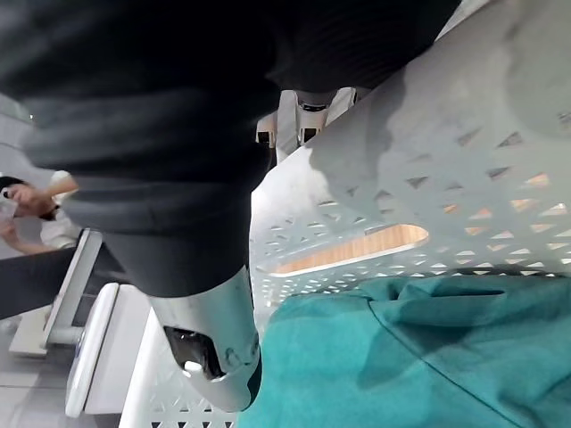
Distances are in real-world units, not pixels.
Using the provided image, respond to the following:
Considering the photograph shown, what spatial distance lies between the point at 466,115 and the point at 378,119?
0.021 meters

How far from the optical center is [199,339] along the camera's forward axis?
0.065m

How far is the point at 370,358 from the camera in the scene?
0.154 metres

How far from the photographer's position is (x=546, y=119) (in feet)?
0.201

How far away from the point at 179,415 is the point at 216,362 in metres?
0.149

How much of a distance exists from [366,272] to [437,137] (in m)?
0.104

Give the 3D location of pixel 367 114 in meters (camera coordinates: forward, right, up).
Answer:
(0.078, 0.025, 0.031)

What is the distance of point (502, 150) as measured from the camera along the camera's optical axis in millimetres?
69

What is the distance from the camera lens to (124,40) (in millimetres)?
36

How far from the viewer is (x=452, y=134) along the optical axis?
2.74 inches

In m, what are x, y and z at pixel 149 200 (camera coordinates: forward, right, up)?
(0.049, -0.024, 0.004)

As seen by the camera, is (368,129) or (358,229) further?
(358,229)

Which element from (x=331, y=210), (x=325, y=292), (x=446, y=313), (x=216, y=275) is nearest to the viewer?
(x=216, y=275)

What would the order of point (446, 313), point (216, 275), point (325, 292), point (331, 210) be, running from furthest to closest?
1. point (325, 292)
2. point (446, 313)
3. point (331, 210)
4. point (216, 275)

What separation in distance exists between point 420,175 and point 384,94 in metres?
0.027

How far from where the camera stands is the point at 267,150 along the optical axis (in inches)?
2.46

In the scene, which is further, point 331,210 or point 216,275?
point 331,210

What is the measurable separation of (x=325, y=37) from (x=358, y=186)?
4.8 cm

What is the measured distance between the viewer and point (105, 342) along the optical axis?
0.392 meters

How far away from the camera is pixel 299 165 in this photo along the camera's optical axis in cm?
10.1

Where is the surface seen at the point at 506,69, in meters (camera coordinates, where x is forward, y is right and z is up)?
(0.055, 0.047, 0.032)

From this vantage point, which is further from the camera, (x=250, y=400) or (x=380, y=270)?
(x=380, y=270)

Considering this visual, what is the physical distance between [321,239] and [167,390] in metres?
0.147
